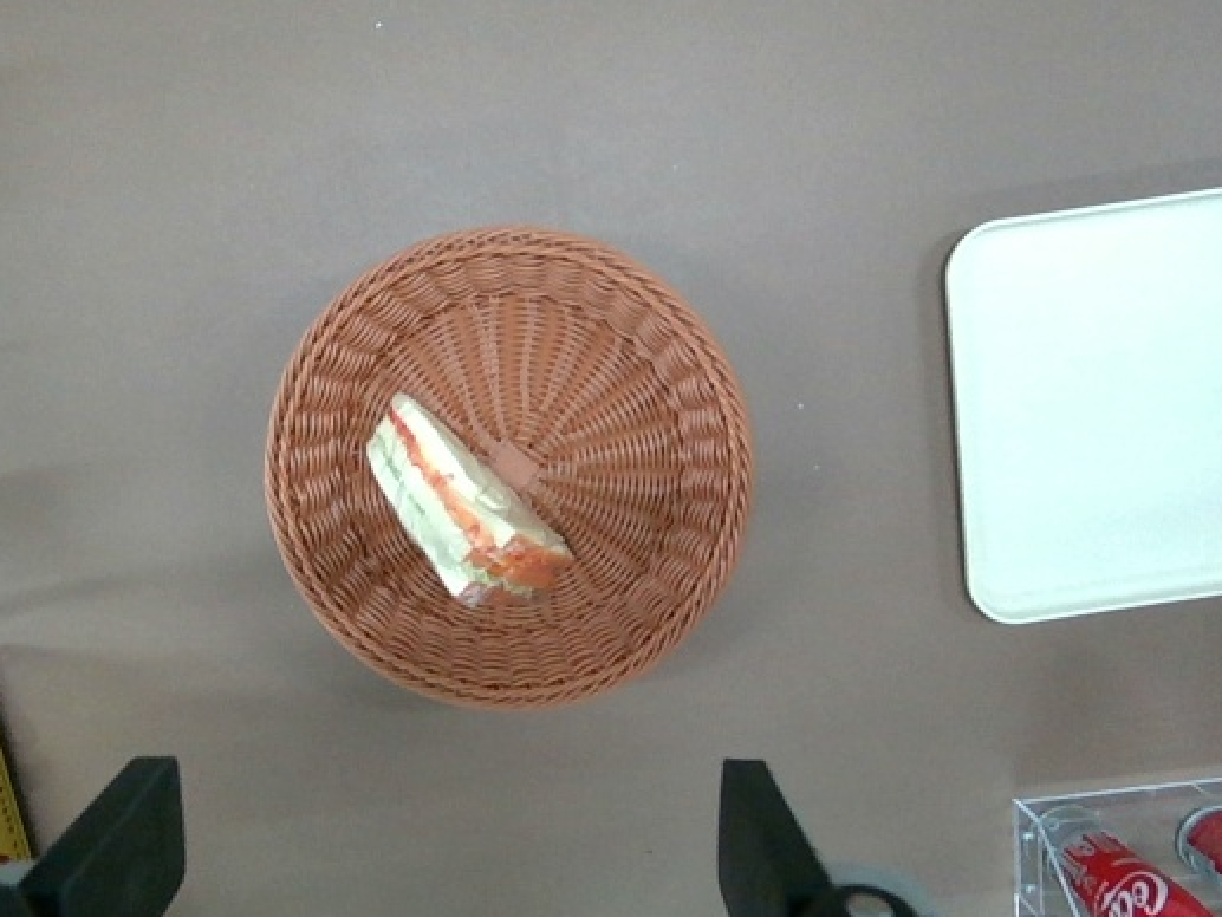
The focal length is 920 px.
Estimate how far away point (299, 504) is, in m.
0.564
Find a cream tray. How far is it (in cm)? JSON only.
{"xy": [1135, 398], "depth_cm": 59.6}
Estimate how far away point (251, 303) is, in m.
0.591
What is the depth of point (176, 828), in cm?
14.7
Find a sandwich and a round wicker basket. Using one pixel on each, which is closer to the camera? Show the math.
Sandwich: pixel (466, 504), depth ≈ 50.3 cm
Round wicker basket: pixel (639, 374), depth ≈ 58.2 cm
Compare the depths: 50.3 < 58.2
Closer to the camera: sandwich
